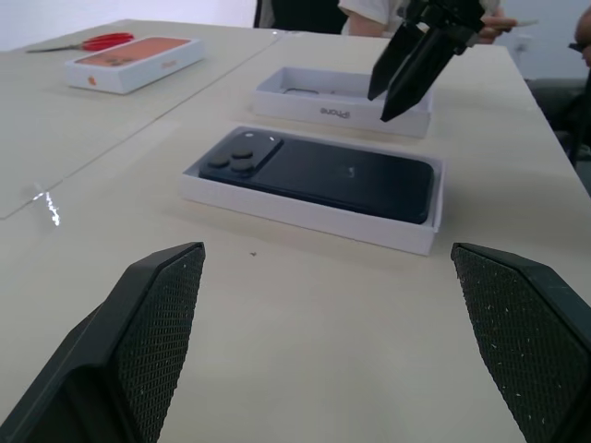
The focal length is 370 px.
What distance is the white box at (x=305, y=209) from the camera at?
A) 22.8 cm B) 12.8 cm
A

Which is nearer to the camera, would you say: point (x=532, y=126) or point (x=392, y=99)?
A) point (x=532, y=126) B) point (x=392, y=99)
B

Quick check: how far is the white box at (x=305, y=209) from point (x=253, y=270)?
A) 5.1 cm B) 2.9 cm
A

At what distance from the camera does point (x=521, y=101) appear?
A) 153.3 cm B) 79.9 cm C) 41.7 cm
C

